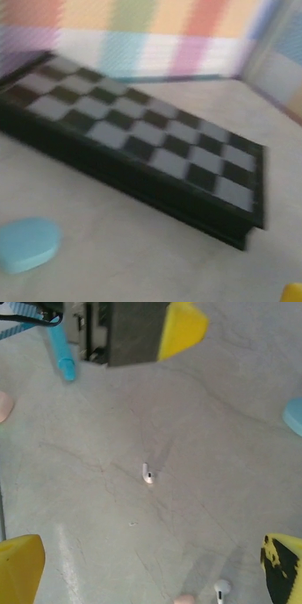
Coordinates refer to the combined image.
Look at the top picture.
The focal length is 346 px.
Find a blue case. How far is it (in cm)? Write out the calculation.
Location: (25, 244)
Opposite edges: (17, 219), (33, 268)
Span in the image = √((33 − 17)² + (268 − 219)²) = 52 px
Actual span ≈ 4.4 cm
Depth = focal length × actual span ÷ span in the image = 346 × 4.4 ÷ 52 = 29.3 cm
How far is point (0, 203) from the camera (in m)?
0.35
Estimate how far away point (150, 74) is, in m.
0.69
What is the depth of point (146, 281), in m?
0.33
